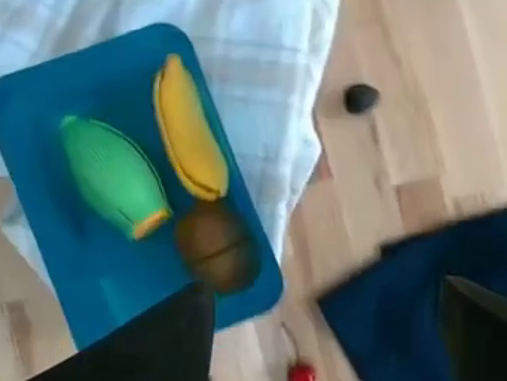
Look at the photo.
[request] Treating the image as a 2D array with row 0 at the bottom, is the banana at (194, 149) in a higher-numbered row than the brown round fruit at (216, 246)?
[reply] yes
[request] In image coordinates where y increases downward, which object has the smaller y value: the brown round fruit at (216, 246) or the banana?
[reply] the banana
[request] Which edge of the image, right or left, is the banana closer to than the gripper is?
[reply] left
